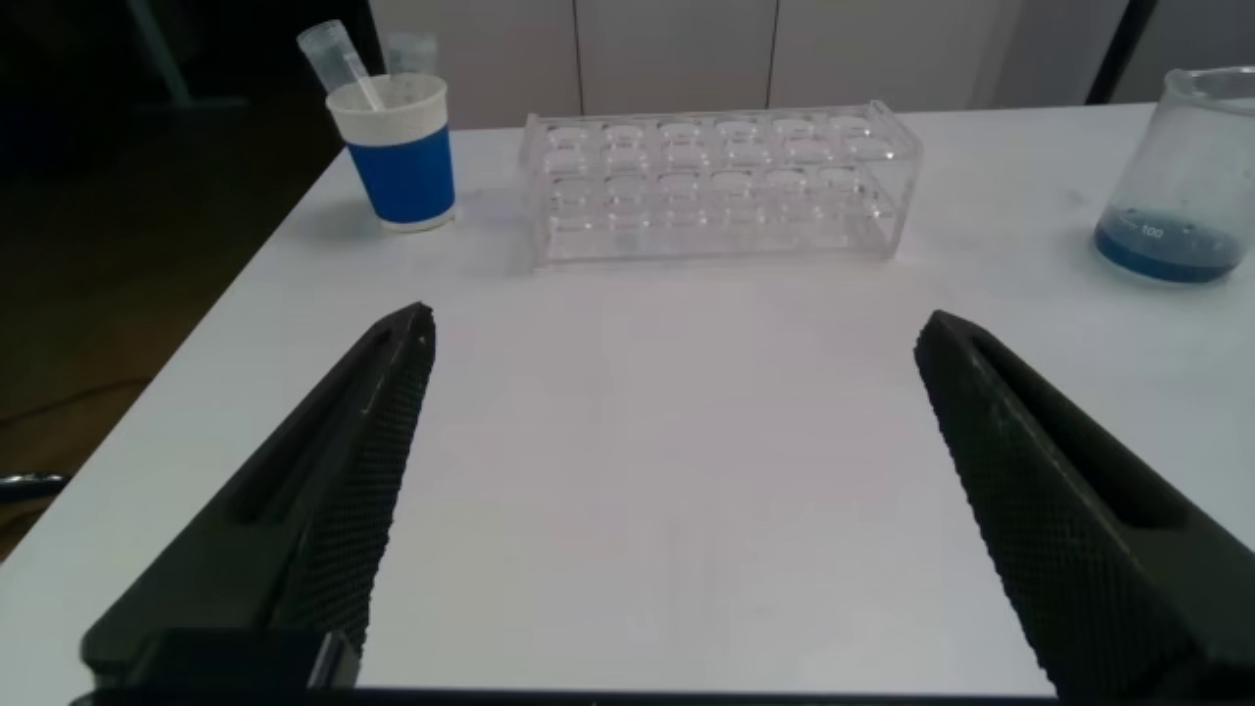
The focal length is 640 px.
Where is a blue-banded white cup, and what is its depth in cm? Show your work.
Pixel: (395, 136)
Edges: (384, 76), (396, 231)
Apparent size = √((396 - 384)² + (231 - 76)²) = 155 px
True size ≈ 10.6 cm
Distance from the camera = focal length × true size / apparent size = 640 × 10.6 / 155 = 43.8 cm
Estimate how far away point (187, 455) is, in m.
0.31
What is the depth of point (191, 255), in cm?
198.1
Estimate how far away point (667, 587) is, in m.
0.25
